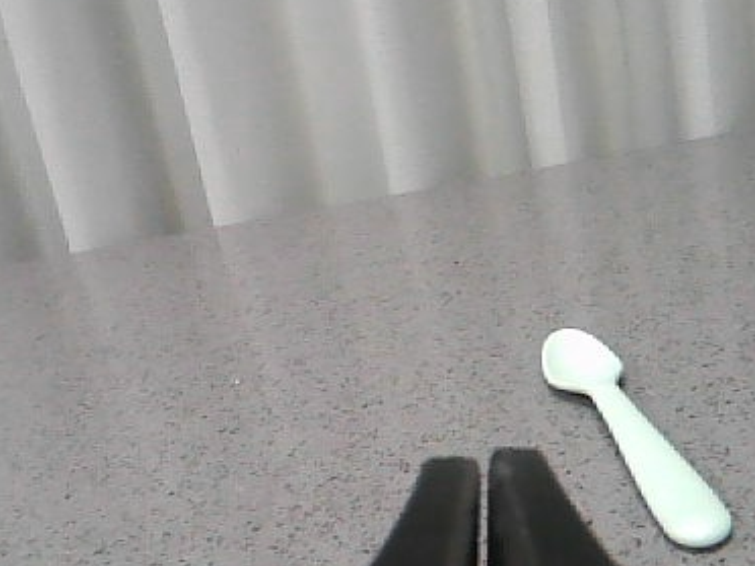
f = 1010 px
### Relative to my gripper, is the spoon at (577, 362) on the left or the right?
right

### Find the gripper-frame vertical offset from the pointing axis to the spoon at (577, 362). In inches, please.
down by 5.0

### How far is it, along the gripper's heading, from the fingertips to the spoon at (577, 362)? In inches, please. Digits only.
11.5

